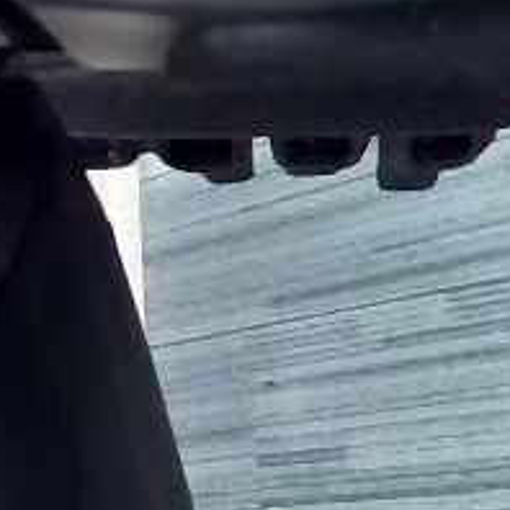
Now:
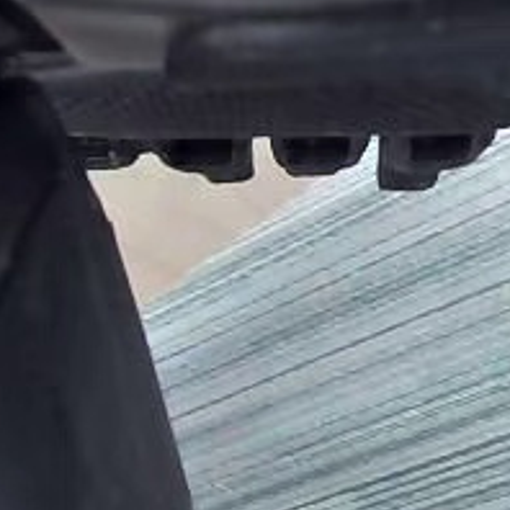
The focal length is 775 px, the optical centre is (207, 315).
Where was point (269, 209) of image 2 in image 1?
out of view
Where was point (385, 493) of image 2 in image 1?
[480, 297]
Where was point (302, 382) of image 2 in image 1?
hidden
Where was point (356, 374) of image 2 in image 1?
[475, 176]
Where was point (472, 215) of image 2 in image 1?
out of view
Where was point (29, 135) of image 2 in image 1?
on the gripper
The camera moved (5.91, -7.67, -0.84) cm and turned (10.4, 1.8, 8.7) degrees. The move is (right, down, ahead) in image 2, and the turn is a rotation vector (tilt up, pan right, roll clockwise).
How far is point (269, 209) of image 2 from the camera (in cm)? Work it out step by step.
Match in image 1: out of view, so can't triangulate
Depth: about 72.0 cm
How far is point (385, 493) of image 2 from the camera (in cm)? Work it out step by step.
Match in image 1: (480, 297)
Lens distortion: small
With the camera's turn undone = (480, 297) rotated by (-10.4, -1.8, -8.7) degrees = (460, 398)
Shift in y = 398 - 493 = -95 px
Pixels from centre = 398 - 315 = 83 px
Depth = (focal length * move down - pixels from centre * move ahead) / shift = (775 * (-7.67) - 83 * (-0.84)) / (-95) = (-5944.25 - (-69.72)) / (-95) = -5874.53 / (-95) = 61.8 cm
